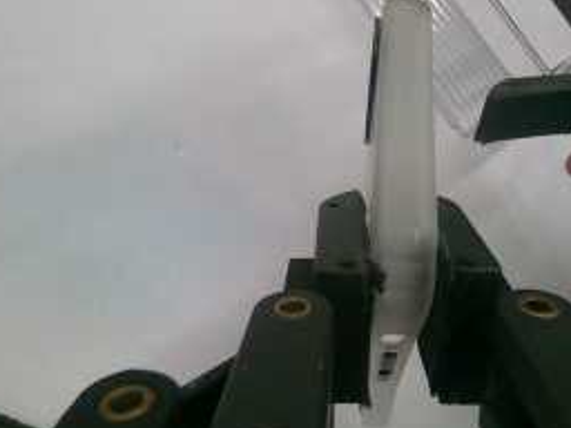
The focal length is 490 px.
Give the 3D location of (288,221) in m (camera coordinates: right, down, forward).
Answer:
(0.002, 0.004, 0.241)

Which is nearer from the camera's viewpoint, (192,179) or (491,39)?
(192,179)

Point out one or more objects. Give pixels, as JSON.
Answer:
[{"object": "phone case", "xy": [402, 183]}]

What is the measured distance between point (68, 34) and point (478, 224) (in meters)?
0.244

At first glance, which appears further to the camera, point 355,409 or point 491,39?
point 491,39

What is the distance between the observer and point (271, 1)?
11.36 inches

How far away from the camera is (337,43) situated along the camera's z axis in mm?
298

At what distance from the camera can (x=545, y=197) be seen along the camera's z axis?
331 millimetres

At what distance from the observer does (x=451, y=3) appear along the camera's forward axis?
0.359 m

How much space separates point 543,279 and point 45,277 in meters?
0.282

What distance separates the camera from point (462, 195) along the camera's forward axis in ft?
0.972

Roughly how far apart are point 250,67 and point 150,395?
0.229 meters

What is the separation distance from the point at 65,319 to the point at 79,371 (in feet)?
0.065

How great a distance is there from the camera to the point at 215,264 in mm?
219

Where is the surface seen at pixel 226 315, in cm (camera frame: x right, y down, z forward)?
(-2.5, 4.4, 21.3)

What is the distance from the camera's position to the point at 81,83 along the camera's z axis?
225 millimetres

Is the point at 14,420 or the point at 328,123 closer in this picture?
the point at 14,420

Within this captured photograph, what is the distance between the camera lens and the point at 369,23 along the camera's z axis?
0.316 metres
